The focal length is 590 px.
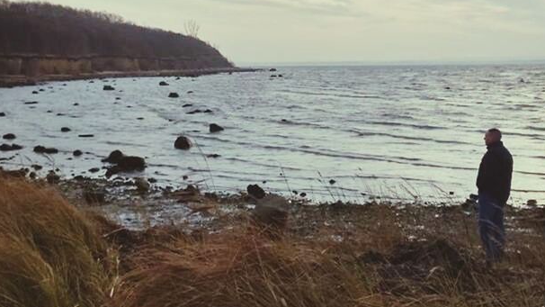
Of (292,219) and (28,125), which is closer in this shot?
(292,219)

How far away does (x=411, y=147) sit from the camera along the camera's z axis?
69.3 feet

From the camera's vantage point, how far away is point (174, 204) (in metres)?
12.1

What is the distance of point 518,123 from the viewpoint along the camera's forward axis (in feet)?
95.0

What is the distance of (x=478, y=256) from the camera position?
7673 mm

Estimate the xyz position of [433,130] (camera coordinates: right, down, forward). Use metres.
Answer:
(7.03, -0.99, 25.95)

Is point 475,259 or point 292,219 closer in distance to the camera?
point 475,259

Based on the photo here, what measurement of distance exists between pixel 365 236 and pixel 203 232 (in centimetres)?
196

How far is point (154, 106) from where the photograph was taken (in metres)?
41.5

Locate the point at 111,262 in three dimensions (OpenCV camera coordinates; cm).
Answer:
(-135, 92, 497)

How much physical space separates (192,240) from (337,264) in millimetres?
1659

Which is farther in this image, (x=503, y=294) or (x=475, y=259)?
(x=475, y=259)

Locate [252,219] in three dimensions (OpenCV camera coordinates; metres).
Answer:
(-0.25, 0.80, 7.28)

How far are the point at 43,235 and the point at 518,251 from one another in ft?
18.6

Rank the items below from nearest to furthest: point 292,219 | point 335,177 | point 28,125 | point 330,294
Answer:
point 330,294 → point 292,219 → point 335,177 → point 28,125

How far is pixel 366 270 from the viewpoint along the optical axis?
506cm

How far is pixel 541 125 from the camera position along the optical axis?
91.9 feet

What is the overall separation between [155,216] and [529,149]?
14.9 m

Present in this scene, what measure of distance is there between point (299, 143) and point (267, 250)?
1804cm

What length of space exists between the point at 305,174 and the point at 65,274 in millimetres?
12156

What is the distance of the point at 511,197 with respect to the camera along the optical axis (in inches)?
530

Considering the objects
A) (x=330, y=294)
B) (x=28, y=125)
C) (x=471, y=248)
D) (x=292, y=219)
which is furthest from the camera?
(x=28, y=125)

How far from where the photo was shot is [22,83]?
2824 inches
